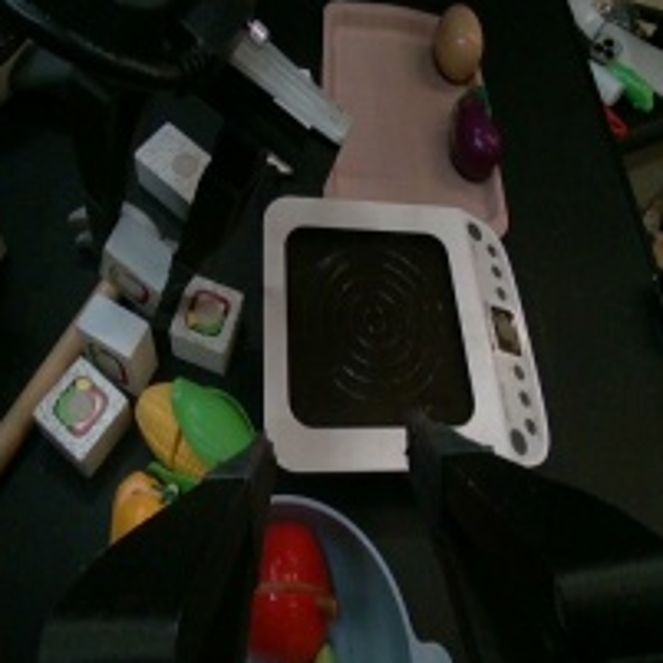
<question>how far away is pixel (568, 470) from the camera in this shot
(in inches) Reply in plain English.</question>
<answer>Looks like 13.4 in.</answer>
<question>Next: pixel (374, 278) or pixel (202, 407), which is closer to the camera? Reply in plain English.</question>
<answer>Pretty sure it's pixel (202, 407).</answer>
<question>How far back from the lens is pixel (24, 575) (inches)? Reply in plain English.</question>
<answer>About 10.8 in from the camera.</answer>
